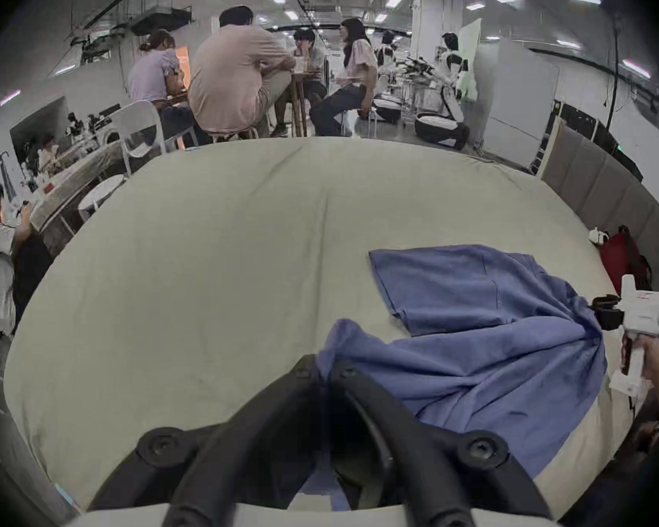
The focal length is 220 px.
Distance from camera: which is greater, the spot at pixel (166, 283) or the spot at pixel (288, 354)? It would be the spot at pixel (166, 283).
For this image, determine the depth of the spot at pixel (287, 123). Roughly 210.9 centimeters.
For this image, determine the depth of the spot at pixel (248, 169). It's roughly 55.9 centimeters from the lens.
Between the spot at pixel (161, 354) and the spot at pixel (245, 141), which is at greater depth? My answer is the spot at pixel (245, 141).
